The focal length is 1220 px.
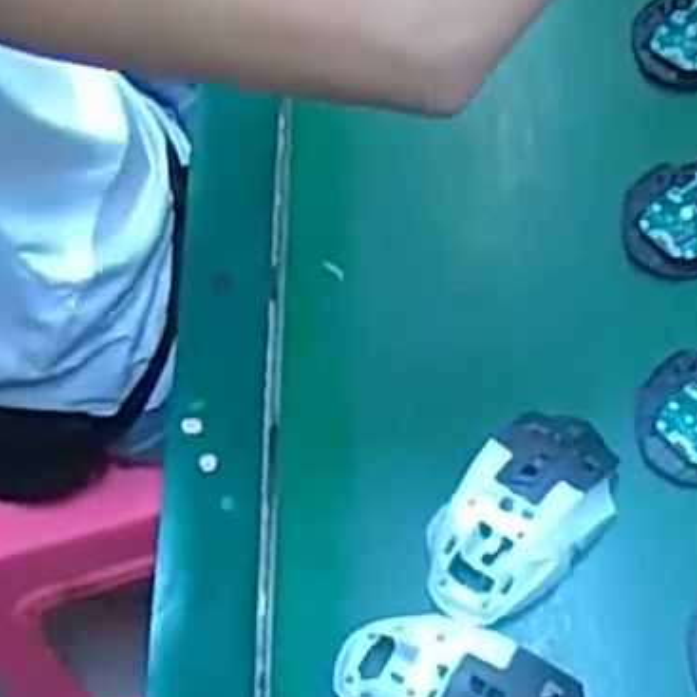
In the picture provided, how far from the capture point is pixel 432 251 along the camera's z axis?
0.69 metres

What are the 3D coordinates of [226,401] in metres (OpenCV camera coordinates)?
(-0.062, 0.029, 0.650)

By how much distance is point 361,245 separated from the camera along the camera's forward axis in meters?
0.70

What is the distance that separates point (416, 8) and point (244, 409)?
0.25 meters

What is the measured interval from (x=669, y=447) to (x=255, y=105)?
31.5 cm

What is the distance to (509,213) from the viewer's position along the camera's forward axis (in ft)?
2.31

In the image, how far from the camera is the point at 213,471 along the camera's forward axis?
0.63 metres

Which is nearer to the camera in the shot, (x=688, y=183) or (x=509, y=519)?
(x=509, y=519)

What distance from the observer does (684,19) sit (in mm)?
754

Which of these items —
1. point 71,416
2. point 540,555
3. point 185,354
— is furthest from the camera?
point 71,416

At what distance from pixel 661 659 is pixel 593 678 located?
3.3 cm

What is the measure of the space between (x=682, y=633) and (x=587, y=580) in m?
0.05

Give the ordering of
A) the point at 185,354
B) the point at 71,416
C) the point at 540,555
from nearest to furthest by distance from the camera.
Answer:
the point at 540,555 → the point at 185,354 → the point at 71,416

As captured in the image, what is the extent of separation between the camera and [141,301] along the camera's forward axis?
81.8 centimetres

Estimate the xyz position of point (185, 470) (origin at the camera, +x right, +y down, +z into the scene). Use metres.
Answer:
(-0.082, 0.063, 0.632)

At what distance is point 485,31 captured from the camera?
474 mm

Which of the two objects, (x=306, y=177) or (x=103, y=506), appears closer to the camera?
(x=306, y=177)

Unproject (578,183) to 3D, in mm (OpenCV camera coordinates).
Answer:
(132, -94, 705)

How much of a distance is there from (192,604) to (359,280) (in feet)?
0.68

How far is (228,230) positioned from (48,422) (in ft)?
0.80

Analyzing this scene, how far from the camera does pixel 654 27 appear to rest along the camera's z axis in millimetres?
754

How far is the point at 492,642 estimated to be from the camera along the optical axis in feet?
1.73

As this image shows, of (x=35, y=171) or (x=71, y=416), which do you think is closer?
(x=35, y=171)
